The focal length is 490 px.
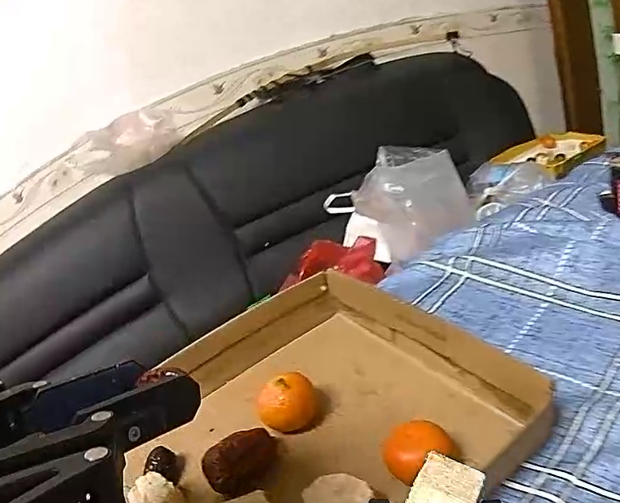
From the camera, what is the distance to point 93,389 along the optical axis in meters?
0.18

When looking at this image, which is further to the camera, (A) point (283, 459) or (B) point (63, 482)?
(A) point (283, 459)

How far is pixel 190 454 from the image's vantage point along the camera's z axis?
28.4 centimetres

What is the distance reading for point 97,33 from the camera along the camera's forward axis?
3.673ft

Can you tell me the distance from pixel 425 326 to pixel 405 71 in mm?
1101

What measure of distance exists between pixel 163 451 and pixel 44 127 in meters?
1.17

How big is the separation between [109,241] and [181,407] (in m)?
0.96

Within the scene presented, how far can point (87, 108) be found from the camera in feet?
3.81

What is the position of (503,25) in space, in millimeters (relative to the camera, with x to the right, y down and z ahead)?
(578, -807, 1443)

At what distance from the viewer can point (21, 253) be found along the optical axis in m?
1.04

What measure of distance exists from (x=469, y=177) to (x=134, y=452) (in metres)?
1.00

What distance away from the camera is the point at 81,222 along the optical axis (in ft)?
3.47

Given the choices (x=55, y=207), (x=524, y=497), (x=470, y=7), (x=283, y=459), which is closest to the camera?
(x=524, y=497)

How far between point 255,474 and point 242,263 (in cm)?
85.1

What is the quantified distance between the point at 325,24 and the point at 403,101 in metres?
0.35

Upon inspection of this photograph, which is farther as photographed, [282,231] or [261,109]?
[261,109]

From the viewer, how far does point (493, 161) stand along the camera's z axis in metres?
1.14

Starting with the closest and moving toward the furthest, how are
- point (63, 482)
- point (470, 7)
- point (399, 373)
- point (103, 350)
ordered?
point (63, 482) < point (399, 373) < point (103, 350) < point (470, 7)

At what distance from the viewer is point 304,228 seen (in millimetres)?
1119

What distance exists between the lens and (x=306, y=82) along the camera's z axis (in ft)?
4.17

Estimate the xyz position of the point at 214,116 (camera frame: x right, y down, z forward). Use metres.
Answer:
(-0.263, -0.367, 1.261)

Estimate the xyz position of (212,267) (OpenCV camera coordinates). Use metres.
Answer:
(-0.214, 0.027, 1.069)

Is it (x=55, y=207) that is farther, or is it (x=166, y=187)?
(x=55, y=207)
